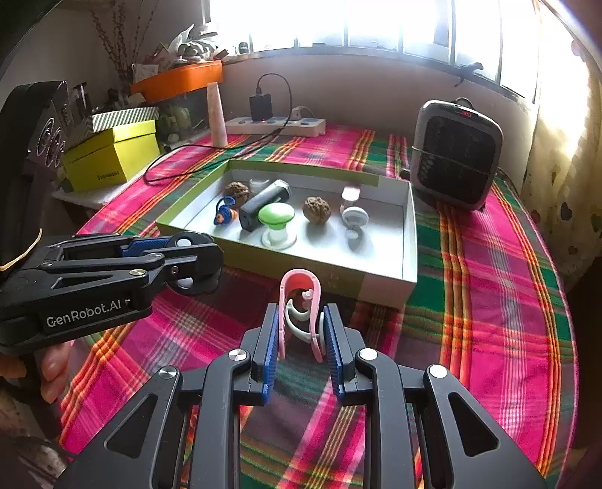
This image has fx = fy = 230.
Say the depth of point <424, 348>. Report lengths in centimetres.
~14.4 centimetres
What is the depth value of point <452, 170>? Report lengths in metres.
~0.230 metres
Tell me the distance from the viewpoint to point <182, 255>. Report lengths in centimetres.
~12.1 centimetres
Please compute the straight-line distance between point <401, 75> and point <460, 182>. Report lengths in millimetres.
~390 millimetres
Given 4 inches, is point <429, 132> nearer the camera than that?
nope
